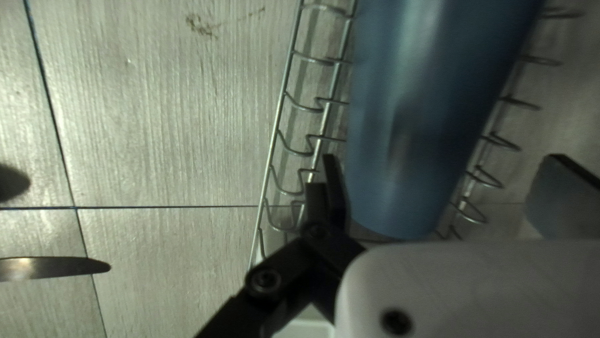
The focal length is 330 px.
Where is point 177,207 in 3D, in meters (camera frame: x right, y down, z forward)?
(-0.092, 0.032, 0.262)

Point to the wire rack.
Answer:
(285,94)

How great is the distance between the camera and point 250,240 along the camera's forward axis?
11.03 inches

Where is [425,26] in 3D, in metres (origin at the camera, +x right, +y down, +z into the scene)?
(0.056, -0.060, 0.145)

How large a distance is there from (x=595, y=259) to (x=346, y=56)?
18.4 centimetres

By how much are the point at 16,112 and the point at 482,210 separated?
0.36 metres

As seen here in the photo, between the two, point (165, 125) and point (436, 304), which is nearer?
point (436, 304)

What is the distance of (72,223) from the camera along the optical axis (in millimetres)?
256

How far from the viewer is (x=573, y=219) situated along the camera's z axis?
0.414 feet

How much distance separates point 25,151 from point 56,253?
86 millimetres

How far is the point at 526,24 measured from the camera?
0.466 feet

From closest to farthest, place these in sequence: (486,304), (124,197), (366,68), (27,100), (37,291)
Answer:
(486,304) → (366,68) → (27,100) → (124,197) → (37,291)

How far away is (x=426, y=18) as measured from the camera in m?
0.14

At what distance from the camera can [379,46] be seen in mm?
163

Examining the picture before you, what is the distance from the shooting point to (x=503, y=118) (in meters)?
0.26

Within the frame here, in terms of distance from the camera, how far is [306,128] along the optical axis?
0.25 meters

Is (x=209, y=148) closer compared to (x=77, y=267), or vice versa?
(x=209, y=148)

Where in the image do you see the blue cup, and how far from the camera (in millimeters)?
(409, 131), 168 millimeters
